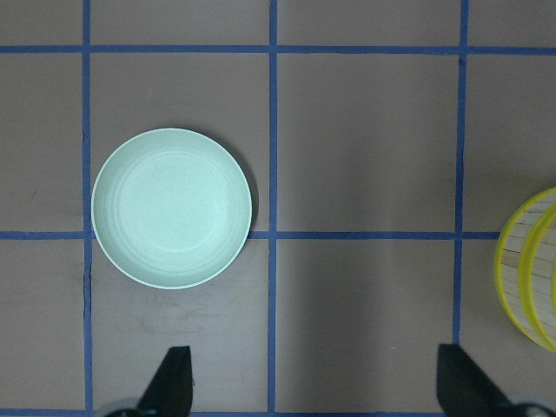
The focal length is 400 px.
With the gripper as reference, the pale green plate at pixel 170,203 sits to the left.
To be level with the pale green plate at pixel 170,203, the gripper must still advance 36.6 centimeters.
